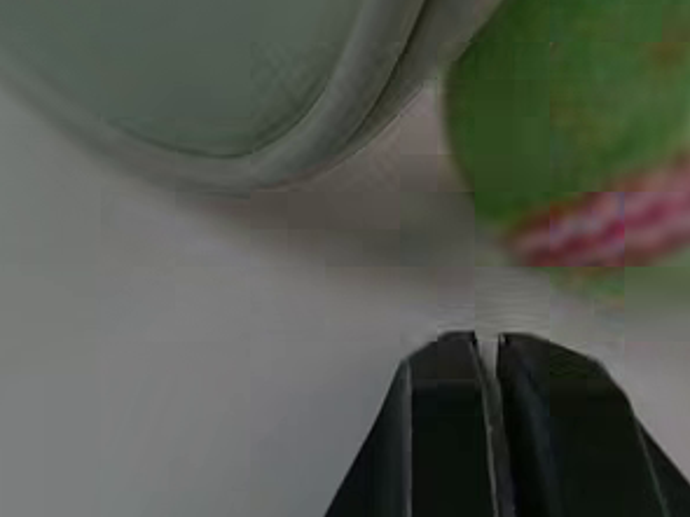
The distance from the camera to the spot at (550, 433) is 70 mm.
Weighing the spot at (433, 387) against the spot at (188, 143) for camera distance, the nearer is the spot at (433, 387).
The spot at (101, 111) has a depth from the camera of 114 mm.
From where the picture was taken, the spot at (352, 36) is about 84 mm away.
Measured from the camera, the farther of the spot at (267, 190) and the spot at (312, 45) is the spot at (267, 190).
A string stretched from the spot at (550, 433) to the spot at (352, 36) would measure 39 mm.
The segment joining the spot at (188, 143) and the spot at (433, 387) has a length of 48 mm.
